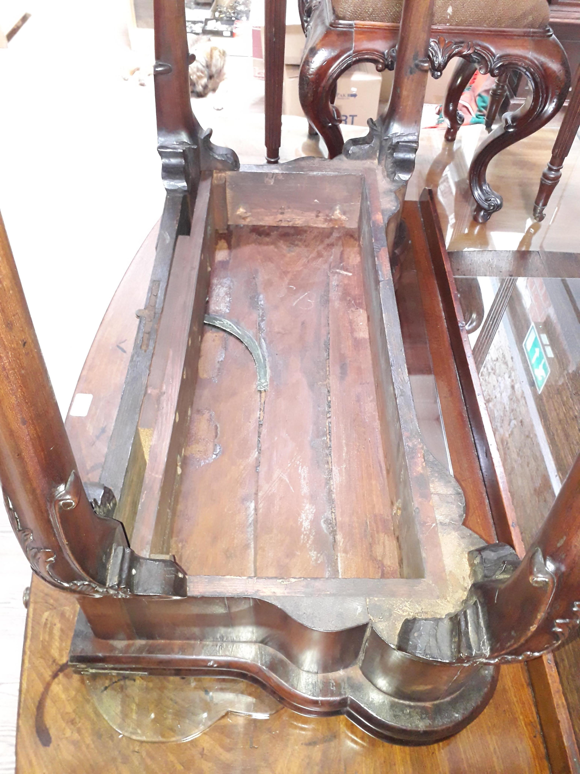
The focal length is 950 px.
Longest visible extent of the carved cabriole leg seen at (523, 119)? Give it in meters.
About 0.44 metres.

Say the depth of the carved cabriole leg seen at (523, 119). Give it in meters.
About 2.23 metres from the camera.

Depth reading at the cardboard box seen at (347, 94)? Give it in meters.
It's 2.85 metres away.

